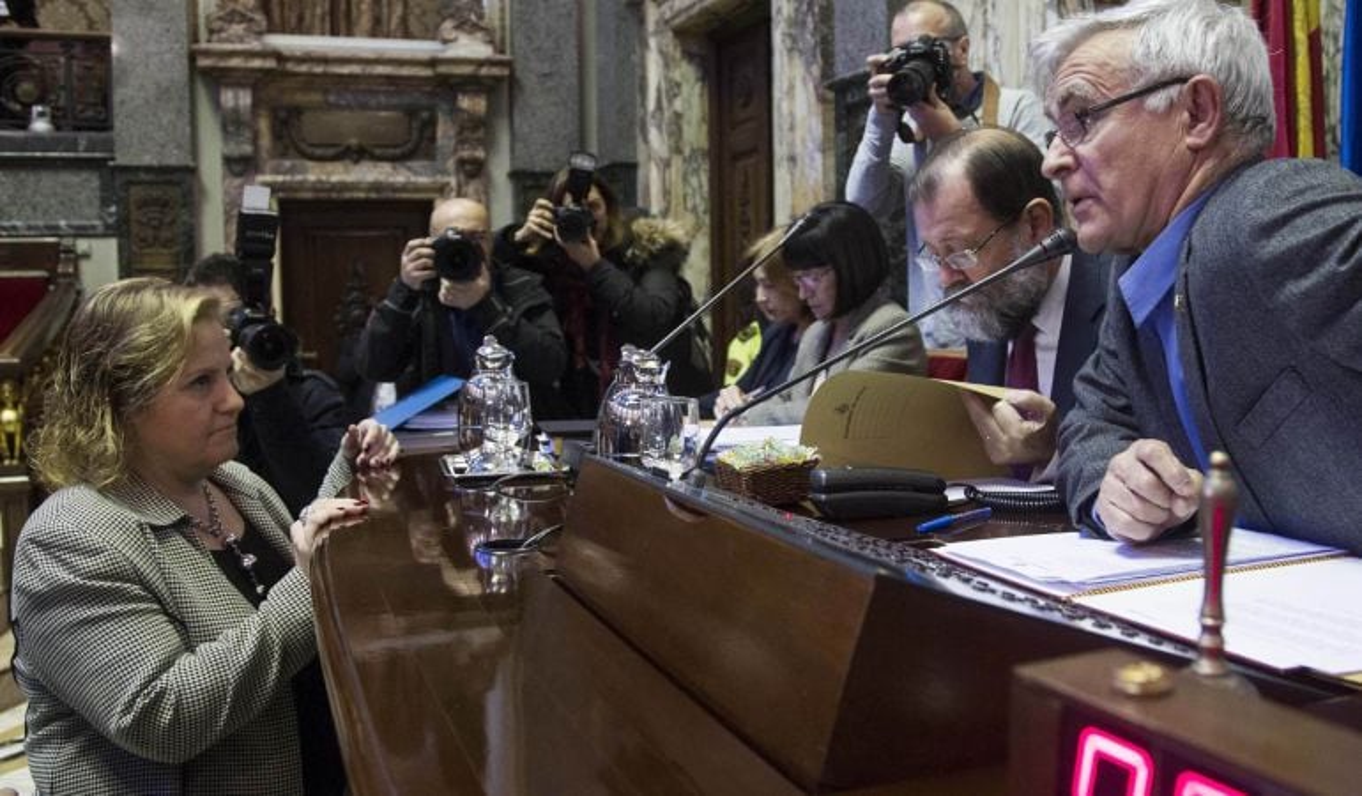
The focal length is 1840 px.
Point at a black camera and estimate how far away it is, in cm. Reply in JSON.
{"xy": [255, 287], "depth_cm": 242.6}
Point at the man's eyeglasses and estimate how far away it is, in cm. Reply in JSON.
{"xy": [1094, 112], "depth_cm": 175.2}
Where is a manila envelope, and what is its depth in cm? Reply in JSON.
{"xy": [897, 425], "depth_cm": 195.9}
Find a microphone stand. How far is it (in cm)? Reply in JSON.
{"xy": [1021, 262], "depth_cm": 170.6}
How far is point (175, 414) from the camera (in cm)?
184.2
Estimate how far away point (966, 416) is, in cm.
197.6
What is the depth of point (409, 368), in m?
3.032
